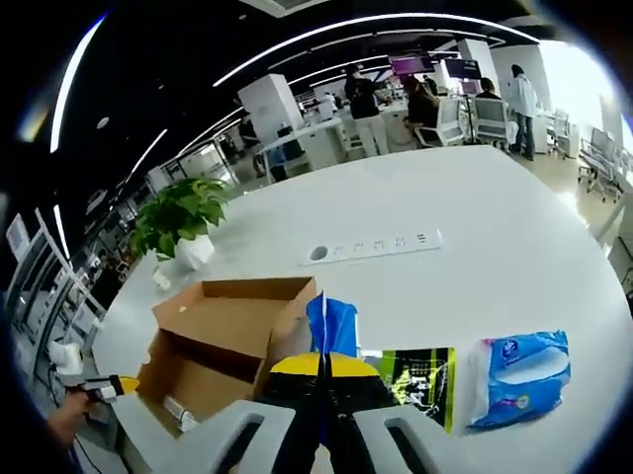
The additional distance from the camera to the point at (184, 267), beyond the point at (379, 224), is 237 millimetres.
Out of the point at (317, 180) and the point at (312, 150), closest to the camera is the point at (317, 180).
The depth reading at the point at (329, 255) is 431 millimetres.
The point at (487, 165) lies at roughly 492 millimetres from the camera.
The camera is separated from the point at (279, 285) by 356 millimetres.
